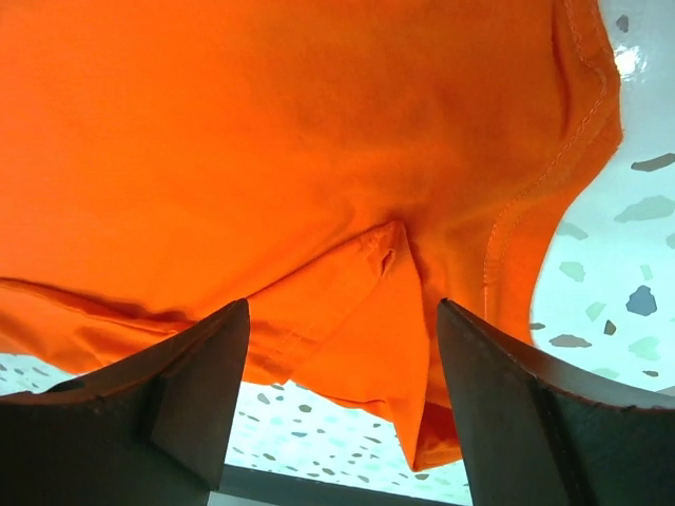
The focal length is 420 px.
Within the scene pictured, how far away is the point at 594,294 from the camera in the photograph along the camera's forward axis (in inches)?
7.95

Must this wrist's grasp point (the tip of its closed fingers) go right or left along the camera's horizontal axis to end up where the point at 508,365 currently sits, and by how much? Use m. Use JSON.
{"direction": "right", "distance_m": 0.035}

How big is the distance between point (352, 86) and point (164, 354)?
0.118m

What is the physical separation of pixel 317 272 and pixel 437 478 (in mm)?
292

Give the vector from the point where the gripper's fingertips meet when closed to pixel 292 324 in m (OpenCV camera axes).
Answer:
(-0.032, 0.023, 0.113)

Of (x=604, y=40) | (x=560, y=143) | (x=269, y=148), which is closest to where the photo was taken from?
(x=604, y=40)

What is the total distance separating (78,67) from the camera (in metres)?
0.178

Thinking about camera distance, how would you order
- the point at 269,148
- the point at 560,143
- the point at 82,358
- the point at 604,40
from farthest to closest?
the point at 82,358 > the point at 269,148 > the point at 560,143 > the point at 604,40

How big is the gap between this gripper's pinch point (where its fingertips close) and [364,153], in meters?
0.070

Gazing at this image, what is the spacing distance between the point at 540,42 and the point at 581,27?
0.038 ft

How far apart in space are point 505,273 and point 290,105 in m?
0.128

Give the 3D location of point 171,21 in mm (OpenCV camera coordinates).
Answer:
(-66, -89, 154)

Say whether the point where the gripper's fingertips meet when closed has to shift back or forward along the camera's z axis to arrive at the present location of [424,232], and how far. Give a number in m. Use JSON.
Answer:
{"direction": "forward", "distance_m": 0.046}

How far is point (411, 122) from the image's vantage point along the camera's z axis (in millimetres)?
162

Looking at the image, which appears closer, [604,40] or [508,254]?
[604,40]

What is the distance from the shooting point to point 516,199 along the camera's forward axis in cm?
17.2

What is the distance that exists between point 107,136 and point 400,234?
151 mm

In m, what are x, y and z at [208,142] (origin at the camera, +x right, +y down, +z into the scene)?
(-0.064, -0.054, 0.191)

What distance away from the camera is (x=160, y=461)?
0.259 feet

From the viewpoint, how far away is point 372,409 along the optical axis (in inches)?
12.09

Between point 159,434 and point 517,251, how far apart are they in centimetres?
16.7

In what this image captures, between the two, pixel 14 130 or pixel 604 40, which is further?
pixel 14 130

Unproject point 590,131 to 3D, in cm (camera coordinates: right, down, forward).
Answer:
(8.5, -4.5, 14.3)

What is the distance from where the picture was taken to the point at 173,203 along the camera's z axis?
224mm

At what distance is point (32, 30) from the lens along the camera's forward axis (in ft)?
0.562

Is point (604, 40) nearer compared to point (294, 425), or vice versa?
point (604, 40)

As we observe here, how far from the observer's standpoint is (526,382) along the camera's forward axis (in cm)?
7.7
